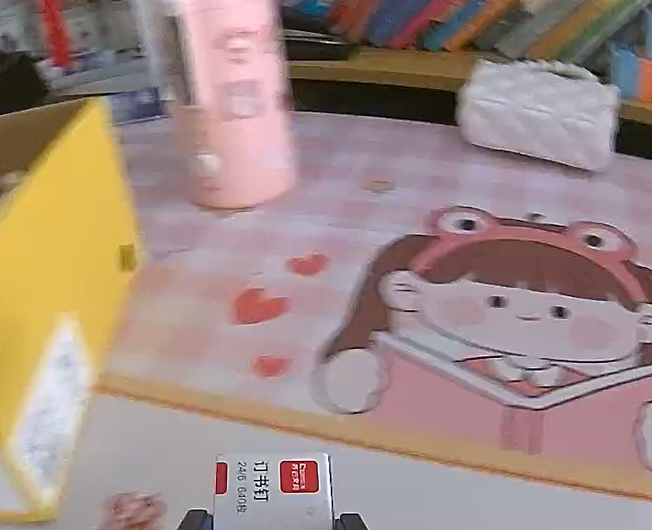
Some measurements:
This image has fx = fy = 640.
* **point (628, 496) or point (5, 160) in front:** Point (628, 496)
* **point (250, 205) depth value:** 464 mm
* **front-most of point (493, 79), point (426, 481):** Point (426, 481)
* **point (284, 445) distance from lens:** 286 mm
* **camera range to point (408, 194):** 468 mm
